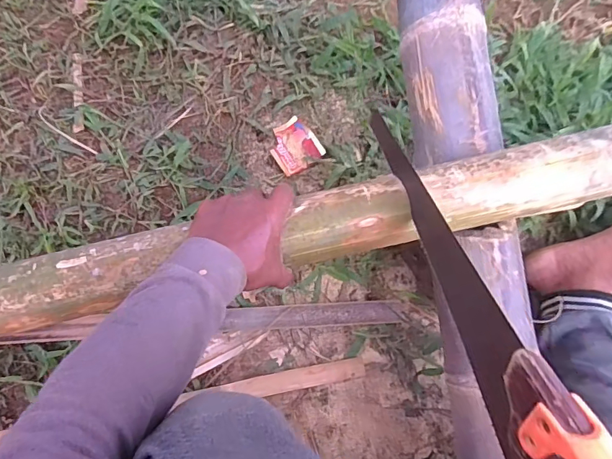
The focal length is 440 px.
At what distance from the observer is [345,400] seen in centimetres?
63.0

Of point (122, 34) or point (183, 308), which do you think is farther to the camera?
point (122, 34)

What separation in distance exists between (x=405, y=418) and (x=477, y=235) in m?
0.29

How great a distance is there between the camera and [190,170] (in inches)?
28.02

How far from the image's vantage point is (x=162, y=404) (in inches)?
10.83

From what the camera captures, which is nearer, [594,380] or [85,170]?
[594,380]

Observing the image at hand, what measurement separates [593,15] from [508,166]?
0.63m

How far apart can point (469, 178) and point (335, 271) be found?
0.859 feet

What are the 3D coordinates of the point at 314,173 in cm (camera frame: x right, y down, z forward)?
(0.7, -9.0, 76.3)

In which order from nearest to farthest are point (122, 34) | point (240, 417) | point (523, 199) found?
point (240, 417) → point (523, 199) → point (122, 34)

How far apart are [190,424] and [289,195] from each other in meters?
0.28

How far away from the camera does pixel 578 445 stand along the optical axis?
0.29 m

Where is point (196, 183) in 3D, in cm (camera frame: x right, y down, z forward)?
(-18.1, -7.3, 70.4)

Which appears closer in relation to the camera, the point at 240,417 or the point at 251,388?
the point at 240,417

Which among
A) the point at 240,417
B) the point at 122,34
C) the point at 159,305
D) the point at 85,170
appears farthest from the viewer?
the point at 122,34

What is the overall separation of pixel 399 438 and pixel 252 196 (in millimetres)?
419

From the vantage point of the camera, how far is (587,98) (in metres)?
0.81

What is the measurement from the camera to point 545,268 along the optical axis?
0.72 meters

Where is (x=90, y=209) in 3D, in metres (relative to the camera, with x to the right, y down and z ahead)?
(-0.349, -0.032, 0.667)

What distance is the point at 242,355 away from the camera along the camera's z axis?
63.5cm

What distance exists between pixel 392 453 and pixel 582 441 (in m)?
0.37

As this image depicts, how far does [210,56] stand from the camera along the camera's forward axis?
2.658 feet

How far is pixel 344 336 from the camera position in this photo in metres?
0.67
